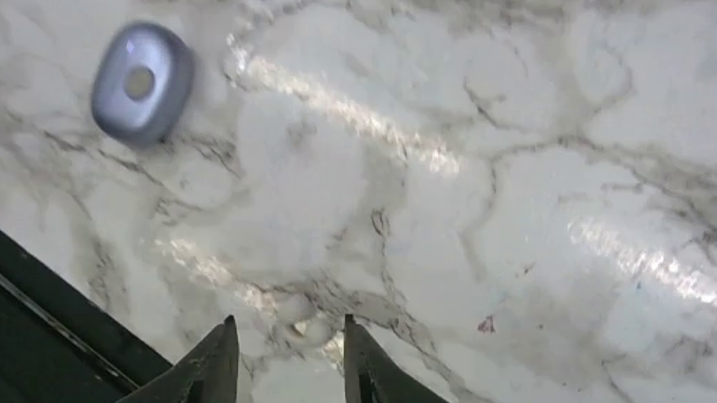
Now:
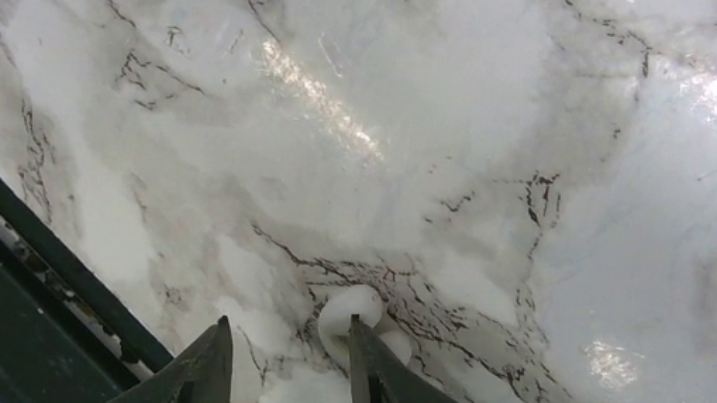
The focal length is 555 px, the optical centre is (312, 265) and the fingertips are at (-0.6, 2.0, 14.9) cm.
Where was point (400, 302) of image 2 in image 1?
[323, 299]
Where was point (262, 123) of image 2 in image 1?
[235, 218]
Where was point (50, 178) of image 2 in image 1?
[110, 281]
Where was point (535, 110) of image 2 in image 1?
[364, 181]
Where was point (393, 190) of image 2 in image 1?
[307, 236]
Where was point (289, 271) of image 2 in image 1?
[259, 298]
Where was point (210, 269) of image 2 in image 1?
[212, 311]
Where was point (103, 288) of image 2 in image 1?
[143, 347]
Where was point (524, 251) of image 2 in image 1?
[379, 251]
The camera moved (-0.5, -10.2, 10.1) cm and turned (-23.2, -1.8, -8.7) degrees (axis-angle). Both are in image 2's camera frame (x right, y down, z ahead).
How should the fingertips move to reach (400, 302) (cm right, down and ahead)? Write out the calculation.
Match in image 1: (323, 299)
Lens distortion: small
Without the rotation = (323, 299) rotated by (23.2, 1.8, 8.7) degrees = (354, 70)
Parallax in y = 70 - 302 = -232 px
Pixels from centre = 70 - 265 = -195 px
Depth = (focal length × move down - pixels from centre × move ahead) / parallax = (555 × (-10.2) - (-195) × 10.1) / (-232) = (-5661 - (-1969.5)) / (-232) = -3691.5 / (-232) = 15.9 cm
Right of the camera = (x - centre x) × depth / focal length = (400 - 312) × 15.9 / 555 = 2.5 cm
Down from the camera = (y - centre y) × depth / focal length = (302 - 265) × 15.9 / 555 = 1.1 cm
From the fingertips = (right, down, depth) - fingertips = (2.5, 1.1, 15.9) - (-0.6, 2.0, 14.9) = (3.1, -0.9, 1.0) cm
Between the fingers? maybe
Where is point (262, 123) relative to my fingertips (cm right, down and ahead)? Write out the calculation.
Match in image 1: (235, 218)
Lens distortion: small
Without the rotation = (235, 218) rotated by (23.2, 1.8, 8.7) degrees = (272, -41)
Parallax in y = -41 - 123 = -164 px
Pixels from centre = -41 - 265 = -306 px
Depth = (focal length × move down - pixels from centre × move ahead) / parallax = (555 × (-10.2) - (-306) × 10.1) / (-164) = (-5661 - (-3090.6)) / (-164) = -2570.4 / (-164) = 15.7 cm
Right of the camera = (x - centre x) × depth / focal length = (262 - 312) × 15.7 / 555 = -1.4 cm
Down from the camera = (y - centre y) × depth / focal length = (123 - 265) × 15.7 / 555 = -4.0 cm
From the fingertips = (right, down, depth) - fingertips = (-1.4, -4.0, 15.7) - (-0.6, 2.0, 14.9) = (-0.8, -6.0, 0.8) cm
Between the fingers? no
